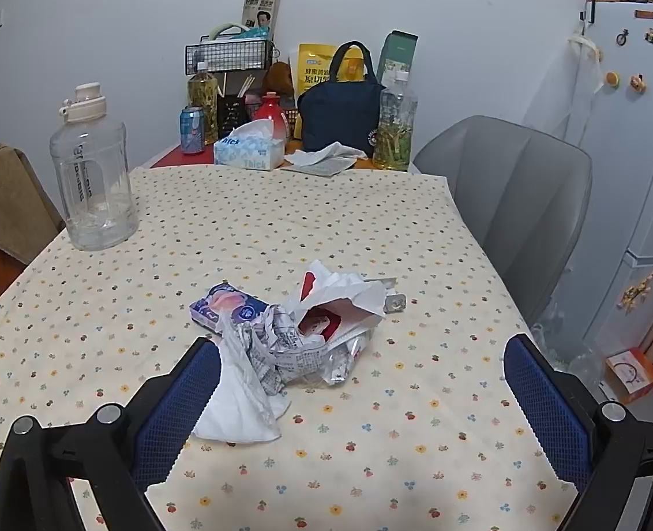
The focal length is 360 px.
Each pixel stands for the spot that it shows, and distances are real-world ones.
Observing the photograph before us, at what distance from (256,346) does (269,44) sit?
98.6 cm

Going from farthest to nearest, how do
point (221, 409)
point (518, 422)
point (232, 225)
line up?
point (232, 225)
point (518, 422)
point (221, 409)

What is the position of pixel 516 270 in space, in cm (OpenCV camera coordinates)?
(41.9, 1.7, 70.8)

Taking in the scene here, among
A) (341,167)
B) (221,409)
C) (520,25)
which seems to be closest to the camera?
(221,409)

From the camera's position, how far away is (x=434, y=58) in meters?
1.006

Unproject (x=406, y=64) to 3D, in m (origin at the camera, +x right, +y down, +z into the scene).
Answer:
(0.242, -0.628, 0.962)

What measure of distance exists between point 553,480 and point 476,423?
3.42 inches

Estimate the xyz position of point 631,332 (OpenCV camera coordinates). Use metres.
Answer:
(1.217, 0.305, 1.024)

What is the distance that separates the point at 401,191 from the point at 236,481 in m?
0.589

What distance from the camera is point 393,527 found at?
0.187 m

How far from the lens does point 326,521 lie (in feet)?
0.628

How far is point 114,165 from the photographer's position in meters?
0.416

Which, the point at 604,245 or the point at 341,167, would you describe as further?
the point at 604,245

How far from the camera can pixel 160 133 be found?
112.0cm

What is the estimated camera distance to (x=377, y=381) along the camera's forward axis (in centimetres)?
29.9

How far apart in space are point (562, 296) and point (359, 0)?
4.370 ft

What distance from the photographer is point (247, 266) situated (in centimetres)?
43.4

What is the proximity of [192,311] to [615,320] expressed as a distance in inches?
52.75

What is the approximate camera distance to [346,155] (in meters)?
0.832

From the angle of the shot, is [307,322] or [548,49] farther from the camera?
[548,49]

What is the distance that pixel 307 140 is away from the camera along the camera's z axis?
2.763 ft

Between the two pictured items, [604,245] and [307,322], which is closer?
[307,322]

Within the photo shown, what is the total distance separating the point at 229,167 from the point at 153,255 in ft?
1.149
